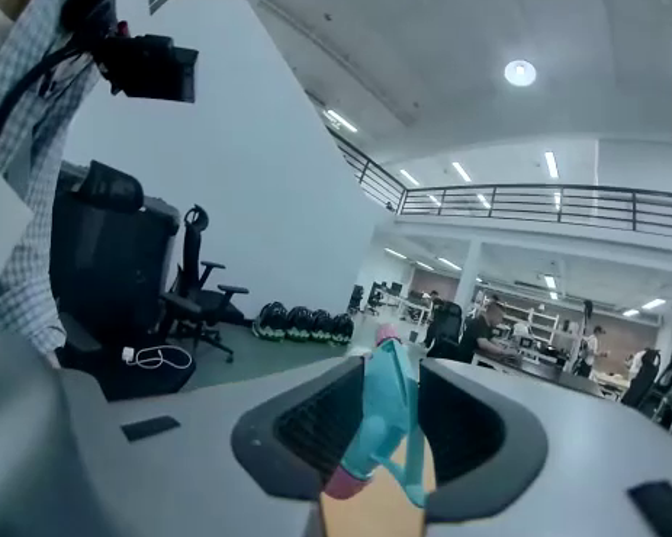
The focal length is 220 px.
lens-to-point (x=539, y=288) distance - 3.97 m
line length point (x=539, y=288) to point (x=404, y=257) - 3.84 m
point (x=443, y=54) camera range - 3.05 m
range point (x=462, y=356) to point (x=576, y=151) - 4.72 m
point (x=214, y=214) z-depth - 2.04 m
depth at point (x=404, y=257) - 6.26 m
real distance point (x=576, y=132) to point (x=443, y=54) - 3.19 m
range delta point (x=576, y=151) minus point (x=462, y=356) - 0.42 m
